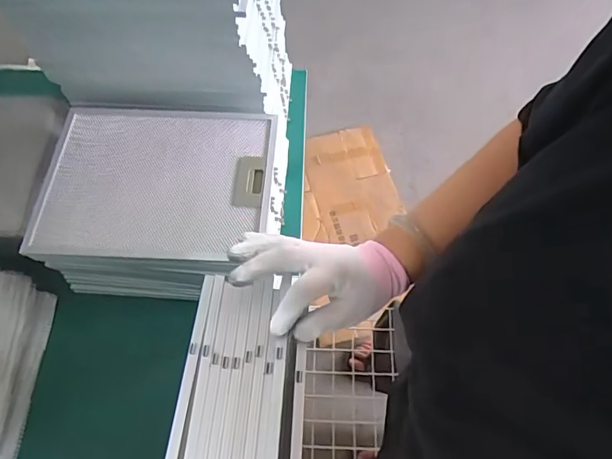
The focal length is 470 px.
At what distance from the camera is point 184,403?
40.1 cm

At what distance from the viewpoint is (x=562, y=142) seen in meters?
0.266

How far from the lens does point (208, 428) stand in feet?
1.285

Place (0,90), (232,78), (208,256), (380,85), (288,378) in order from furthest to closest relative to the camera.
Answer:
(380,85) > (0,90) > (232,78) > (208,256) > (288,378)

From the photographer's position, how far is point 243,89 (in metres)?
0.721

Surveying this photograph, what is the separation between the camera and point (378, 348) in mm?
932

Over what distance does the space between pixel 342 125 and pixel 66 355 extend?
1.442m

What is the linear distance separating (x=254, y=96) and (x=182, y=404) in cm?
49.0

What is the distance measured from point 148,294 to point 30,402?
0.752 feet

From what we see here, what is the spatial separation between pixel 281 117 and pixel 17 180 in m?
0.476

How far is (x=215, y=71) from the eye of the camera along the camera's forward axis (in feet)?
2.227

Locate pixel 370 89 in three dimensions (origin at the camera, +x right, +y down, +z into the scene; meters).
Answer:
(0.254, -0.557, 1.882)

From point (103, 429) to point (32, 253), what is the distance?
0.280 meters

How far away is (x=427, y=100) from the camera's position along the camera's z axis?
2.033 m

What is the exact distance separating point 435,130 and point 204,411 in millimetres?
1856

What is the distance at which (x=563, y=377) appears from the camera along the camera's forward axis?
0.232 m

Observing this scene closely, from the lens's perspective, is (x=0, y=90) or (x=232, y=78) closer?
(x=232, y=78)

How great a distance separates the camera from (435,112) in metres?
2.062

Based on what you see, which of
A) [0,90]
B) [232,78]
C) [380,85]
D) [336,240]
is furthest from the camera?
[380,85]

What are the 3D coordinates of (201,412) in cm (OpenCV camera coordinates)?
(-8.7, 15.3, 39.7)

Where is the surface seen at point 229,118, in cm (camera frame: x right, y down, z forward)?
(-11.7, -16.9, 71.9)

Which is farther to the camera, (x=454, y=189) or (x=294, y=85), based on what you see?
(x=294, y=85)

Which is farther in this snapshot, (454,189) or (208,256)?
(208,256)
